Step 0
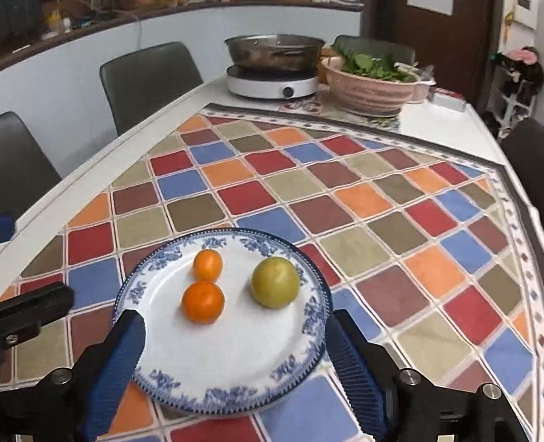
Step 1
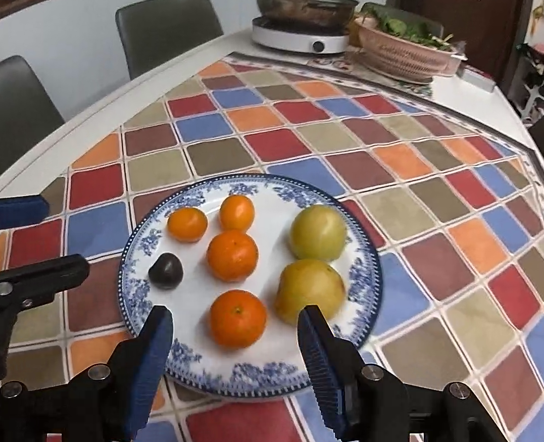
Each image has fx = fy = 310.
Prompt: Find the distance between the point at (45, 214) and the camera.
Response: 14.4 cm

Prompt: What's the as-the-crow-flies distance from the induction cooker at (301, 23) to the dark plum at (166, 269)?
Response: 64.0 cm

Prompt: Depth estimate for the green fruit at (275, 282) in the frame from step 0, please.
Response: 28.5 cm

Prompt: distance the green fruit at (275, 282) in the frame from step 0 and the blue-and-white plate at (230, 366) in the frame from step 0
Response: 8.7 cm

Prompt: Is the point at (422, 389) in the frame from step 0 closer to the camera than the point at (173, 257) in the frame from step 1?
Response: yes

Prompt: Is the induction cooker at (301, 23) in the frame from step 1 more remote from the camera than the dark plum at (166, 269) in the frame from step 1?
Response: yes

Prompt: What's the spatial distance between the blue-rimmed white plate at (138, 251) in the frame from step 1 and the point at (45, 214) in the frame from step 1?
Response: 11.0 cm

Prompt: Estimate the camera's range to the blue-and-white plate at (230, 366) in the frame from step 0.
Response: 25.2 cm

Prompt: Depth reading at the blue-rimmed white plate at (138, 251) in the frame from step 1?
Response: 24.9 cm

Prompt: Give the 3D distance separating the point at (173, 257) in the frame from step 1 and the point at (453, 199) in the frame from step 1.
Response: 33.2 cm

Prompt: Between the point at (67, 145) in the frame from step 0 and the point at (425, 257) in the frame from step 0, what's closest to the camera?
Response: the point at (425, 257) in the frame from step 0

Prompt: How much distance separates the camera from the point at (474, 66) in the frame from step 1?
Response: 167.6 cm

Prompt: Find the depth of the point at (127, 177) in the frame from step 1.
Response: 33.1 cm

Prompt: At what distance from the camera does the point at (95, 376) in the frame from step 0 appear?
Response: 6.3 cm

